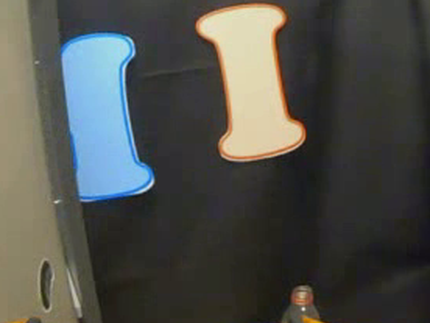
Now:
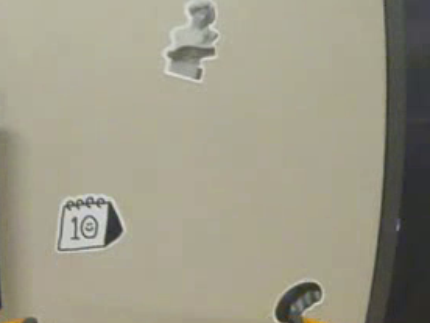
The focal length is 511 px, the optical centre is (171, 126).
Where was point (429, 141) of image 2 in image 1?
[176, 91]
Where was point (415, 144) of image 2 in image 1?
[155, 98]
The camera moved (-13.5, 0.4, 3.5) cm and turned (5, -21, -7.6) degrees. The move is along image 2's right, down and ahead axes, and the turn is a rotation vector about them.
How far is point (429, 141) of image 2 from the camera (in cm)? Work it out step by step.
In image 1: (176, 91)
Lens distortion: too large to triangulate
Depth by eye ≈ 87.8 cm
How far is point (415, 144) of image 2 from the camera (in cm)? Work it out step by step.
In image 1: (155, 98)
Lens distortion: too large to triangulate
Depth by eye ≈ 88.3 cm
